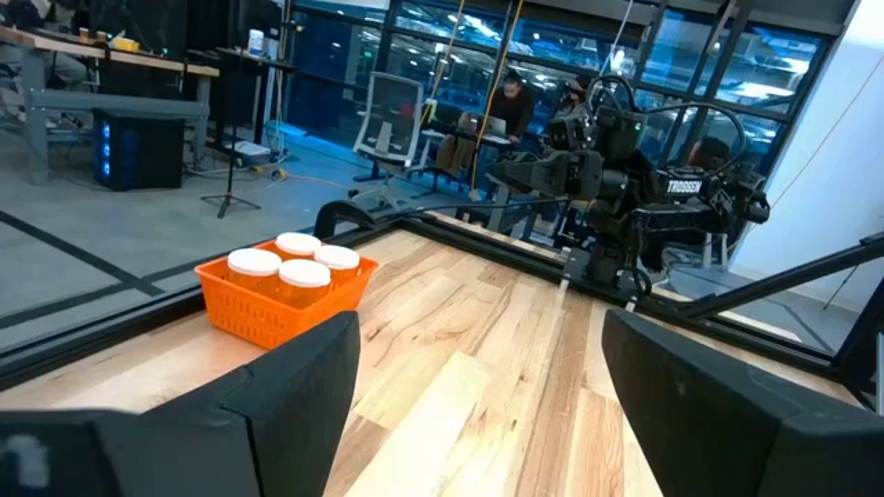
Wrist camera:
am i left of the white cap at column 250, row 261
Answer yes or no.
no
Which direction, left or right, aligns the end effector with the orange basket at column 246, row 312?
left
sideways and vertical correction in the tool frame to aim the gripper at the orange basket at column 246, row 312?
7.2 inches to the left and 4.9 inches down
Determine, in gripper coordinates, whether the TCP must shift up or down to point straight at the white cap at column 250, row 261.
down
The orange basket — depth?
15.2 inches
